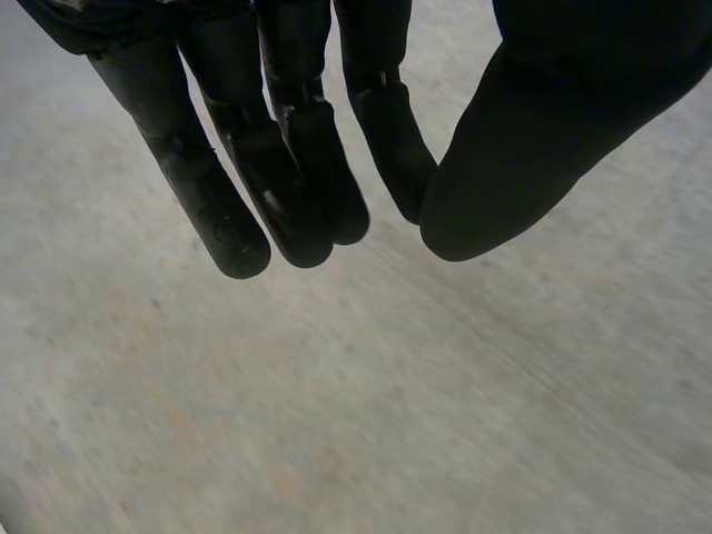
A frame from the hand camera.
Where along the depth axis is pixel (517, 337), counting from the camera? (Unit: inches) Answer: Roughly 22.0 inches from the viewpoint.
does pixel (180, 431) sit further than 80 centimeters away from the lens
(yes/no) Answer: No
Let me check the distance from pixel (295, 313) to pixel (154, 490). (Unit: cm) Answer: It's about 27.4 centimeters.
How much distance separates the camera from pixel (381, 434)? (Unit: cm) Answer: Around 52.8 centimeters.
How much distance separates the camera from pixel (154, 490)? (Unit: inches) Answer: 20.7 inches or so.
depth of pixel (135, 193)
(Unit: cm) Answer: It's about 70.3 centimeters away.
